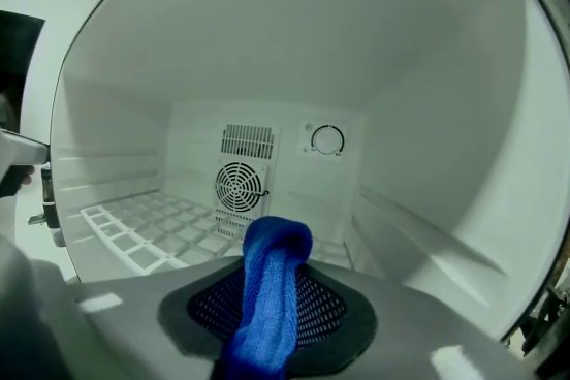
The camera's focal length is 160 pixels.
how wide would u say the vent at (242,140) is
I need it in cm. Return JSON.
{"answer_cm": 4.7}
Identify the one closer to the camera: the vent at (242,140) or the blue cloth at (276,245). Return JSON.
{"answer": "blue cloth"}
